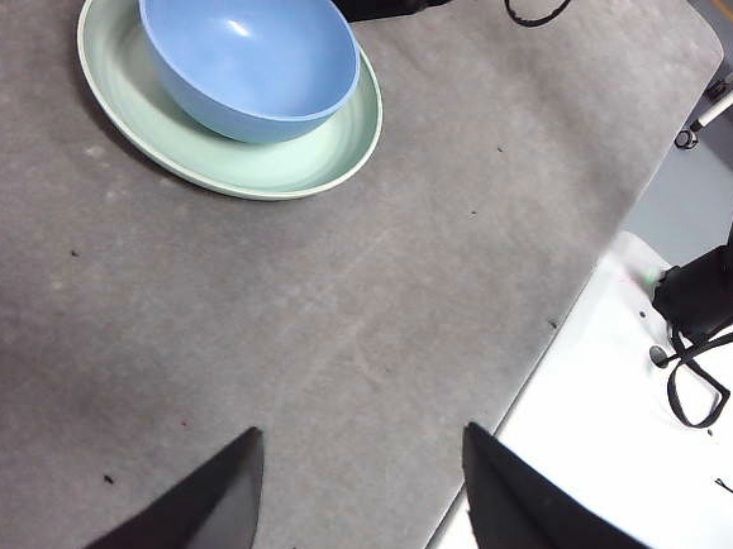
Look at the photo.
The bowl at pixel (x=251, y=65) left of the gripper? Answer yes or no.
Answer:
Yes.
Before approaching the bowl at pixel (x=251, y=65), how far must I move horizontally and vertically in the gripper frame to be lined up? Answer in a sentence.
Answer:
It's 0.083 m to the left and 0.087 m up in the gripper's frame.
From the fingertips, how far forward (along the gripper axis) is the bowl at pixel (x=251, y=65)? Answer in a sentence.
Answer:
Ignoring sideways offset, the bowl at pixel (x=251, y=65) is ahead of the fingertips along the approach axis by 0.345 m.
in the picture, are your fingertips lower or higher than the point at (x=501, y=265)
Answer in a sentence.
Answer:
In the picture, the fingertips appear lower than the point at (x=501, y=265).
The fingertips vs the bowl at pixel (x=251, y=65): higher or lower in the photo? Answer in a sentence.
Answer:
In the photo, the fingertips appear lower than the bowl at pixel (x=251, y=65).
